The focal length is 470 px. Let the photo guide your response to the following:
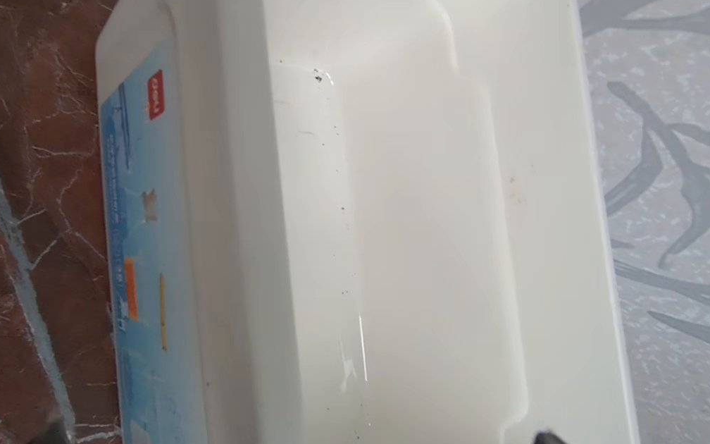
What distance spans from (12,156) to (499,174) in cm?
26.6

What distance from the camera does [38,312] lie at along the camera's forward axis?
0.216m

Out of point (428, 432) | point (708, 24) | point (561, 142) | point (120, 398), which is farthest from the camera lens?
point (708, 24)

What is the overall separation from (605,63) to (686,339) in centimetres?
33.6

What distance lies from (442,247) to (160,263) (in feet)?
0.705

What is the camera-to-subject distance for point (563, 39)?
251 millimetres

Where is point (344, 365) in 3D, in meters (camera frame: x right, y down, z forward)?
(-0.010, 0.097, 0.356)

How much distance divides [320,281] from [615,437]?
0.613 ft

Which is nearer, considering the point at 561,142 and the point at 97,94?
the point at 97,94

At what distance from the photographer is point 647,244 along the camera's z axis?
1.862ft

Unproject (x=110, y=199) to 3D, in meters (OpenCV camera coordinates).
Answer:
(-0.123, -0.011, 0.224)

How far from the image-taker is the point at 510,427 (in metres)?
0.298

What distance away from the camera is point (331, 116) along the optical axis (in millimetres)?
352

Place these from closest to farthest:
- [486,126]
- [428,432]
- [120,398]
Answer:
[120,398] → [486,126] → [428,432]

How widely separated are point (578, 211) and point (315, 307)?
174mm

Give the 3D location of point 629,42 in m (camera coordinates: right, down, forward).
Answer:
(0.243, -0.153, 0.454)

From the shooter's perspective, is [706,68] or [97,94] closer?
[97,94]

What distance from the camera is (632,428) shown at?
0.903ft

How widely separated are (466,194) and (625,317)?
437 mm

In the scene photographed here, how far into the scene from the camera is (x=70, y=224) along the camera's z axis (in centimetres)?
22.9

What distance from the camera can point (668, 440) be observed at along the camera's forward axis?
729 millimetres

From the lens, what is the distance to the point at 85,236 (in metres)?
0.233
